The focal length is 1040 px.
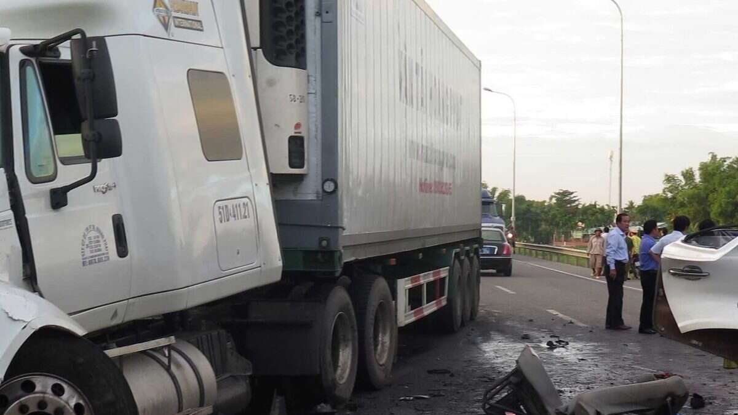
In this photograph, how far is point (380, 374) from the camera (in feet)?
31.6

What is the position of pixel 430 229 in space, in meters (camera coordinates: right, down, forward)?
(0.73, 0.25, 12.26)

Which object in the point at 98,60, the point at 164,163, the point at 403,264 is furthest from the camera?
the point at 403,264

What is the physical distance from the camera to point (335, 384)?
8242mm

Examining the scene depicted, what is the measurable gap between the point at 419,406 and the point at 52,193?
185 inches

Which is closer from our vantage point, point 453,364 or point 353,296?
point 353,296

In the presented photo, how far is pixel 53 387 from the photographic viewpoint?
4.41m

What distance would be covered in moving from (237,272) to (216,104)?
1.06 metres

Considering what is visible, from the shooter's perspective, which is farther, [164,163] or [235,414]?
[235,414]

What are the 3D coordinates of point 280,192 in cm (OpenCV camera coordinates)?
(-68, -12, 791)

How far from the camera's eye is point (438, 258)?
1353 cm

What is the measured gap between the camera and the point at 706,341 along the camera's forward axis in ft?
24.0

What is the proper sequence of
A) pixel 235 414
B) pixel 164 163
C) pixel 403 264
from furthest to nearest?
1. pixel 403 264
2. pixel 235 414
3. pixel 164 163

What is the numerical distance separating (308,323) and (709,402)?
370cm

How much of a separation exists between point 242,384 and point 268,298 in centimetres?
102

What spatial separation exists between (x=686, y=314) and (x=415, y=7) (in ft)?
17.1

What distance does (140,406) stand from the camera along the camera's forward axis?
5305 mm

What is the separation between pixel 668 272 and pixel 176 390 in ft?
12.8

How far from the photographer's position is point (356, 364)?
886cm

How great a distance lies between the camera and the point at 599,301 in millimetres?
20828

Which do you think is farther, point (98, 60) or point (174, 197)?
point (174, 197)

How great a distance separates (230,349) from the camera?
7.12 meters

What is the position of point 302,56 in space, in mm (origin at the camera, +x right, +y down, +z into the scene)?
(-507, -1156, 7969)
